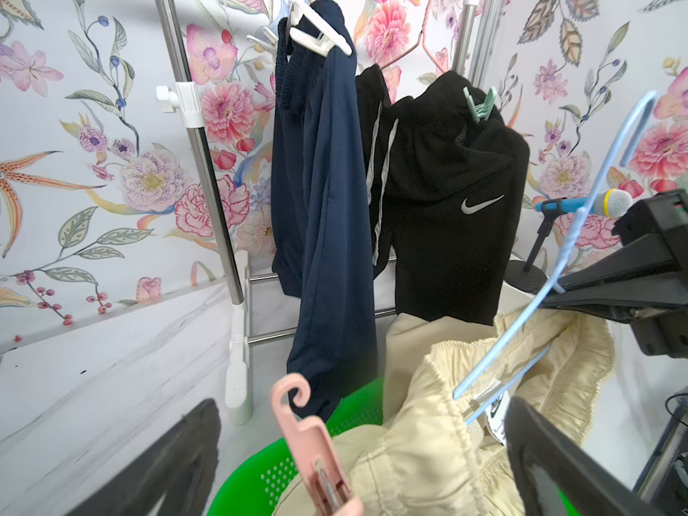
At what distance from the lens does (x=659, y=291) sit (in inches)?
6.62

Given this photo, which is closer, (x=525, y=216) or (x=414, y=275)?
(x=414, y=275)

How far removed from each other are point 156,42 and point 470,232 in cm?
57.7

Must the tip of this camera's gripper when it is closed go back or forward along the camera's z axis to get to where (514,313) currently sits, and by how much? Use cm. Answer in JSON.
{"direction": "forward", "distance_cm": 14.0}

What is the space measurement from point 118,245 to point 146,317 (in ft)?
0.471

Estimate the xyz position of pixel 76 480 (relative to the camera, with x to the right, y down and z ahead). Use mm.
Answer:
(-339, 265, 400)

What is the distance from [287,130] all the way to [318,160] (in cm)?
22.4

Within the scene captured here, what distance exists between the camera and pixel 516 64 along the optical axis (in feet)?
2.399

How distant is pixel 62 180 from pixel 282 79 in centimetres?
41.4

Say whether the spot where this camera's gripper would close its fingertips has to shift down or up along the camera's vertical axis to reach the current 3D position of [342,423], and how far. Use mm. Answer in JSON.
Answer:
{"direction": "down", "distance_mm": 145}

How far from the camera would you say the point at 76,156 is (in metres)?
0.507

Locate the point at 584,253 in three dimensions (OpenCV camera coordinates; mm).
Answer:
(621, -10, 703)

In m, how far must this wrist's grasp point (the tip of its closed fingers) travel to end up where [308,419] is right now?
0.030

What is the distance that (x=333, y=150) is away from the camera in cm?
28.4

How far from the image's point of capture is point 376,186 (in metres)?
0.525

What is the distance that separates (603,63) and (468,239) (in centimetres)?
55.5

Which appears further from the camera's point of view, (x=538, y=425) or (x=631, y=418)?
(x=631, y=418)

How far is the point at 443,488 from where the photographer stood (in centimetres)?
13.5

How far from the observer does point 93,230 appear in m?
0.568

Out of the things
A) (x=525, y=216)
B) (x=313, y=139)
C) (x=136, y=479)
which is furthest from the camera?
(x=525, y=216)

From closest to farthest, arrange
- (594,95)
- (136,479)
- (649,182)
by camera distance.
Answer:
(136,479), (649,182), (594,95)

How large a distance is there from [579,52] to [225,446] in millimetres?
999

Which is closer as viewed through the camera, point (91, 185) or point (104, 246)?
point (91, 185)

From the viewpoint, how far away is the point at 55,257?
1.837 ft

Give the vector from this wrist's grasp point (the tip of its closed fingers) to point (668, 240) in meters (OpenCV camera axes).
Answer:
(0.199, -0.059, 0.073)

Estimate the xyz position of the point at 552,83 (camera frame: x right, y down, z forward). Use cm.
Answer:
(51.9, -40.5, 67.3)

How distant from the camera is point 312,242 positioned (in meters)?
0.345
